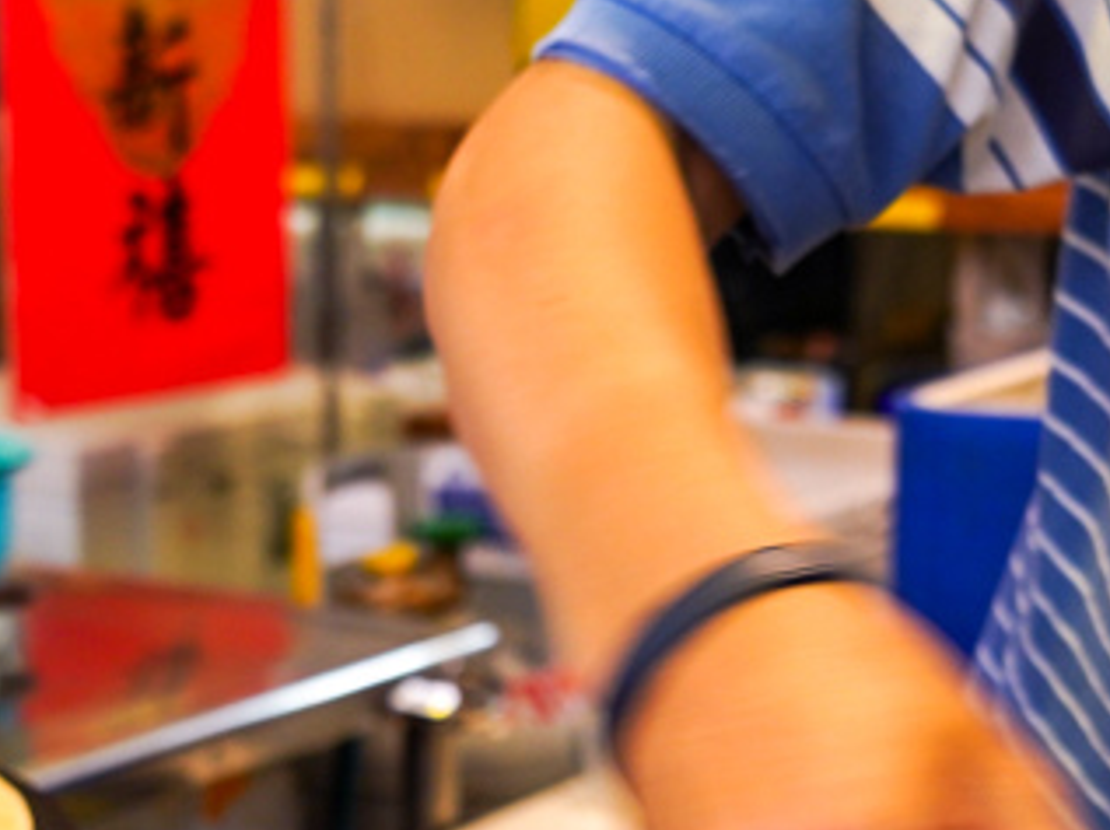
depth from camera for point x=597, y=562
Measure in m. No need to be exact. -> 0.83 meters
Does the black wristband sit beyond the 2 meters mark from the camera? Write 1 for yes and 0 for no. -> 0
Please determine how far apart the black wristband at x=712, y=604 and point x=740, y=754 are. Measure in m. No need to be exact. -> 0.05 meters
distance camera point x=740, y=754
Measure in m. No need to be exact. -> 0.75 meters
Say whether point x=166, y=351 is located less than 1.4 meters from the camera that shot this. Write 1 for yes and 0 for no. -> 0
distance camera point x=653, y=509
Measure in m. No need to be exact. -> 0.83 meters
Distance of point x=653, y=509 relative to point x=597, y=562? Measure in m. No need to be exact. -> 0.02 meters
